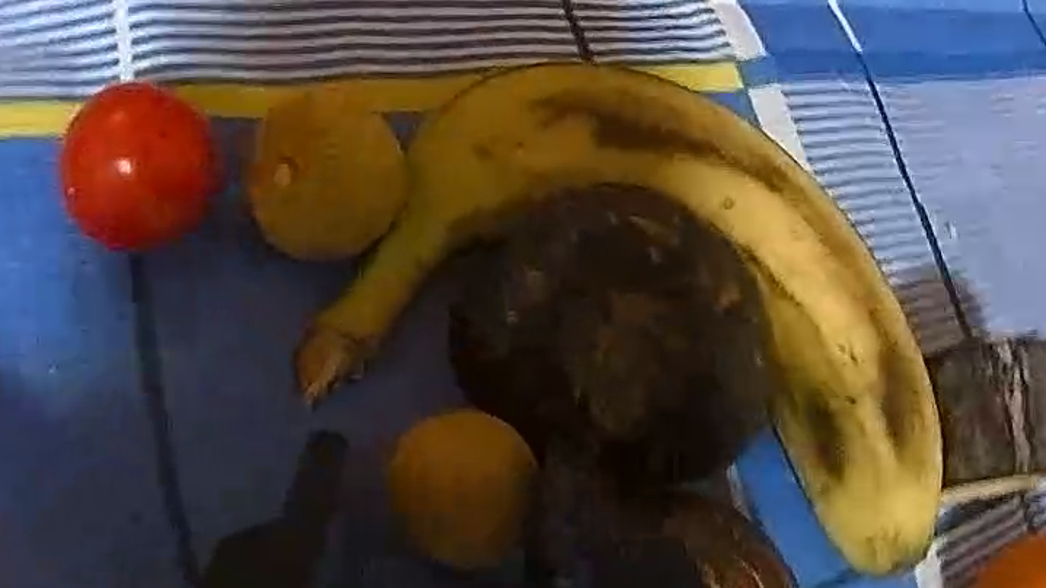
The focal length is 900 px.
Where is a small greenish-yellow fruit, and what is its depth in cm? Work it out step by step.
Position in the image: (328, 178)
Opposite edges: (318, 86), (332, 259)
Span in pixels = sqrt((332 - 318)**2 + (259 - 86)**2) = 174 px
Physical span ~ 2.7 cm
Distance = focal length * physical span / span in pixels = 900 * 2.7 / 174 = 14.0 cm
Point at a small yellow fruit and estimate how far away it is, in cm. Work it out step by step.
Position in the image: (463, 486)
Opposite edges: (438, 560), (476, 409)
Span in pixels = sqrt((476 - 438)**2 + (560 - 409)**2) = 156 px
Physical span ~ 2.2 cm
Distance = focal length * physical span / span in pixels = 900 * 2.2 / 156 = 12.7 cm
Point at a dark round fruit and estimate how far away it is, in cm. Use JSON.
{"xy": [609, 352], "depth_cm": 12.8}
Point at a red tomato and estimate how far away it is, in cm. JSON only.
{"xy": [139, 166], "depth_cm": 12.5}
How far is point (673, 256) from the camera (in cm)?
13.2
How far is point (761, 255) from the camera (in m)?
0.15
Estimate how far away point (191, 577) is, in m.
0.12
